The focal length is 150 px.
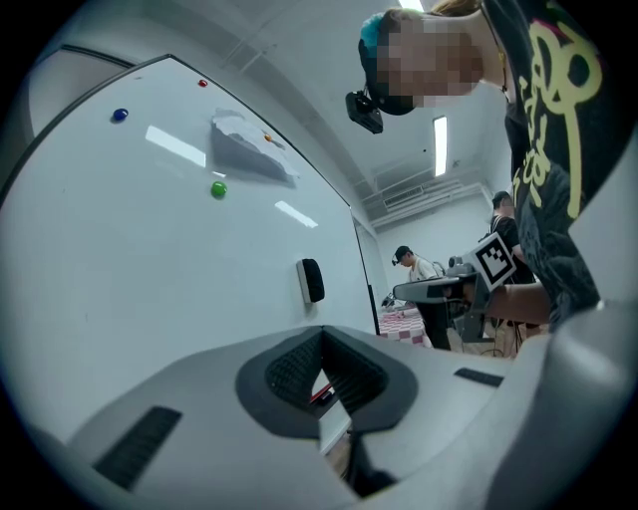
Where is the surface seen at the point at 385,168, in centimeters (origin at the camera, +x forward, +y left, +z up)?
(271.1, -134.8, 180.5)

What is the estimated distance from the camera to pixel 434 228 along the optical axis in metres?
3.013

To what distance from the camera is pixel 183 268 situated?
6.61 inches

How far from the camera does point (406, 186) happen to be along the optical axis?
10.316ft

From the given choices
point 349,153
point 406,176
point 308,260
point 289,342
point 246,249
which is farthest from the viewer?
point 406,176

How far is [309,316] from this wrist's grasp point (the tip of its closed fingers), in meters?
0.271

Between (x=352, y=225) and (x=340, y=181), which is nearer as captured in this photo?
(x=352, y=225)

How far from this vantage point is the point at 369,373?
6.1 centimetres

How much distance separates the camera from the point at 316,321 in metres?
0.377

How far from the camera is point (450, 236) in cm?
278.7

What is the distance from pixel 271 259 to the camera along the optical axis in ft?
1.037

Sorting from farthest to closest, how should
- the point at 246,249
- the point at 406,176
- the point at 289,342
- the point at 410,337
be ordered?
the point at 406,176 > the point at 410,337 > the point at 246,249 > the point at 289,342

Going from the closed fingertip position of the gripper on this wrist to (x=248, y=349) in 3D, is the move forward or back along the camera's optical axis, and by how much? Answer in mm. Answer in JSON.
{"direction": "back", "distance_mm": 41}

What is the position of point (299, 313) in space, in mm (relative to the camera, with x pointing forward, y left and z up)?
(337, 47, -134)

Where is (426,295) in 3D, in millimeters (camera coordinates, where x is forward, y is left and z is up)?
(189, -154, -57)

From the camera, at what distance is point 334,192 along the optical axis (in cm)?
84.0

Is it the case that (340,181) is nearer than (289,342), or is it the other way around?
(289,342)

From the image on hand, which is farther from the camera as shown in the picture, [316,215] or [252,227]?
[316,215]

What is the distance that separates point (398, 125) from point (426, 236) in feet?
7.971

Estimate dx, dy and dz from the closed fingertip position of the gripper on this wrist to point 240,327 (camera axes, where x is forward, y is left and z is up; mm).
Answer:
(103, 135, -61)

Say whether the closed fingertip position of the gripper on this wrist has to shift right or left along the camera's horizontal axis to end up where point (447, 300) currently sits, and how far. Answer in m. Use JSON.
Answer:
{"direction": "right", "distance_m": 0.180}

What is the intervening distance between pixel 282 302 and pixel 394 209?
3.846 meters

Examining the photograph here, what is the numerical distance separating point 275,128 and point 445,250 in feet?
12.496

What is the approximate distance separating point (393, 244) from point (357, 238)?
118.76 inches

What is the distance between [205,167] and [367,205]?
3979 millimetres

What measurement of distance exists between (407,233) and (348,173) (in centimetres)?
198.5

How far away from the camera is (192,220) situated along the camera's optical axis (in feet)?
0.633
